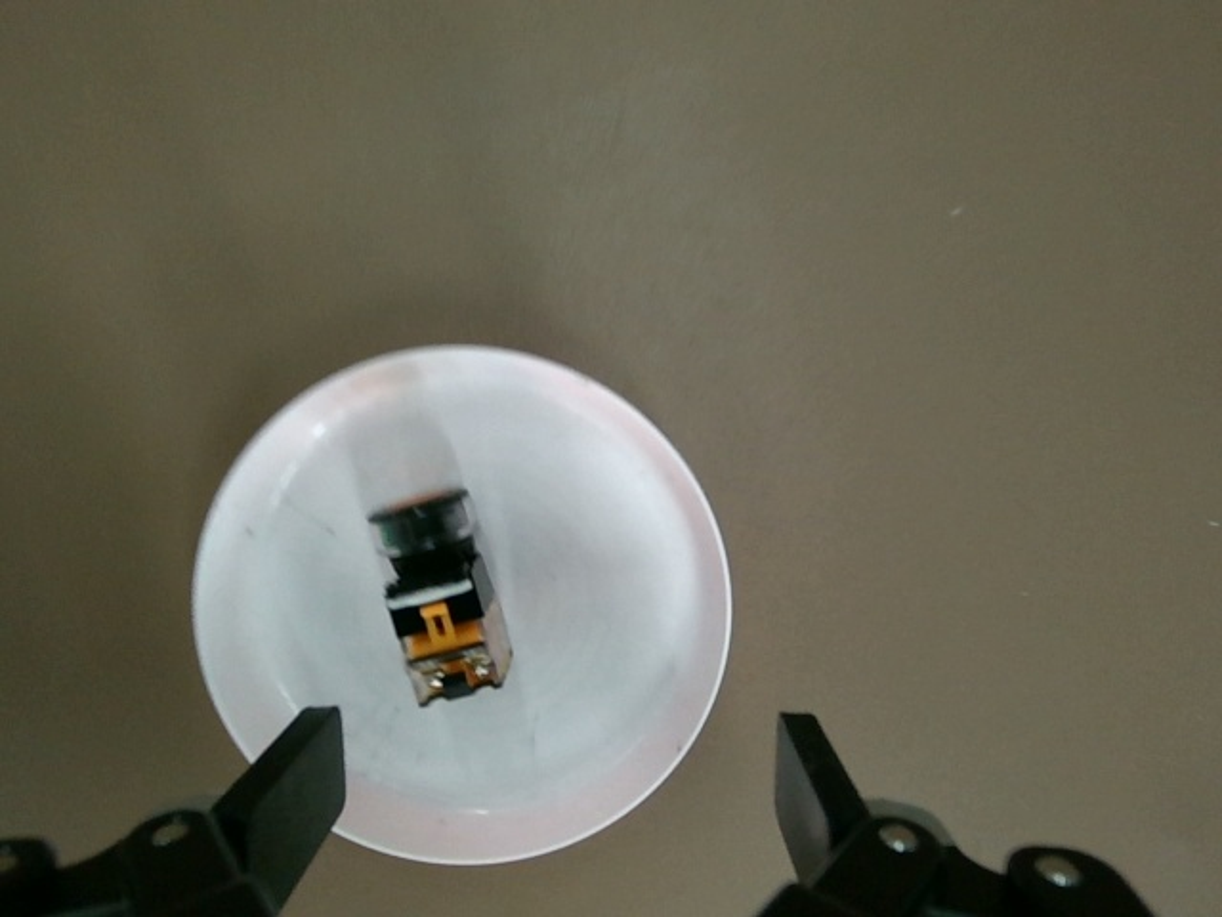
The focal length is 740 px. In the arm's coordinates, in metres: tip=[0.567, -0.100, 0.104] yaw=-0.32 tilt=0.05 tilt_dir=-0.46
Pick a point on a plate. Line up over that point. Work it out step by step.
Plate: at (632, 553)
Where the gripper would land: (568, 586)
Offset right in the picture ~ 0.024 m
Offset up in the picture ~ 0.012 m
Picture right, in the arm's axes = (cos(yaw), sin(yaw)) = (cos(-0.32), sin(-0.32)) = (0.949, -0.315)
Picture up, in the arm's axes = (-sin(yaw), cos(yaw)) = (0.315, 0.949)
Move = offset right * picture right + offset up * picture up = 0.024 * (0.949, -0.315) + 0.012 * (0.315, 0.949) = (0.027, 0.004) m
Goal = tip + move = (0.567, -0.100) + (0.027, 0.004) = (0.594, -0.096) m
Length of the move = sqrt(0.027**2 + 0.004**2) = 0.027 m
Lined up to begin with (within 0.02 m)? 0.027 >= 0.02, so no
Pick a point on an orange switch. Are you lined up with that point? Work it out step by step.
Orange switch: at (438, 600)
Where the gripper would land: (568, 586)
Offset right in the picture ~ -0.042 m
Offset up in the picture ~ 0.005 m
Picture right, in the arm's axes = (cos(yaw), sin(yaw)) = (cos(-0.32), sin(-0.32)) = (0.949, -0.315)
Picture up, in the arm's axes = (-sin(yaw), cos(yaw)) = (0.315, 0.949)
Move = offset right * picture right + offset up * picture up = -0.042 * (0.949, -0.315) + 0.005 * (0.315, 0.949) = (-0.038, 0.018) m
Goal = tip + move = (0.567, -0.100) + (-0.038, 0.018) = (0.529, -0.082) m
Length of the move = sqrt((-0.038)**2 + 0.018**2) = 0.042 m
Lined up (within 0.02 m)? 0.042 >= 0.02, so no
